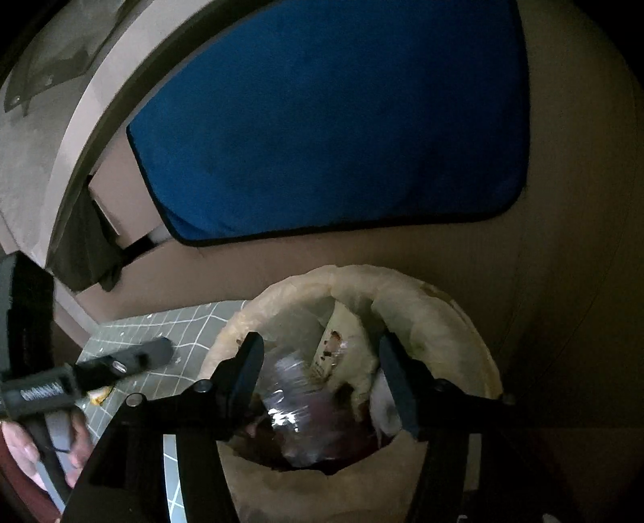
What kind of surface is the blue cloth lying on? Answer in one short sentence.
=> It is lying on a plain beige surface.
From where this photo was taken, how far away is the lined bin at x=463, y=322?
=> 0.155 m.
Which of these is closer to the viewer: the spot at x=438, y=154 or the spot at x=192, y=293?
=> The spot at x=438, y=154.
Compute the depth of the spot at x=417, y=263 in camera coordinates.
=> 0.231 m.
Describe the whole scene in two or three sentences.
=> A black two-fingered gripper is held over an open container with a pale liner and rubbish inside, including clear crinkled plastic. Behind it, a blue cloth with a dark edge lies on a beige surface, and a grid-patterned mat is to the left of the container. Part of a hand shows at the lower left, near the gripper's black frame.
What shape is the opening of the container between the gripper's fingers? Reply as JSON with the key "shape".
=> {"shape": "round"}
